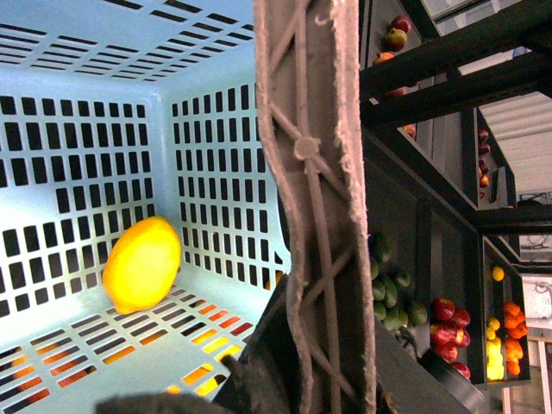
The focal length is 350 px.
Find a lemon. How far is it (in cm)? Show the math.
Position in the image: (142, 265)
Endpoints: (119, 312), (166, 220)
Span in the image = sqrt((166 - 119)^2 + (312 - 220)^2) = 103 px
Real span ≈ 8.9 cm
Depth = focal length * real span / span in the image = 350 * 8.9 / 103 = 30.2 cm
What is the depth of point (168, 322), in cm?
30.3
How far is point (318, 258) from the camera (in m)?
0.071
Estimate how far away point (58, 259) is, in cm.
29.1
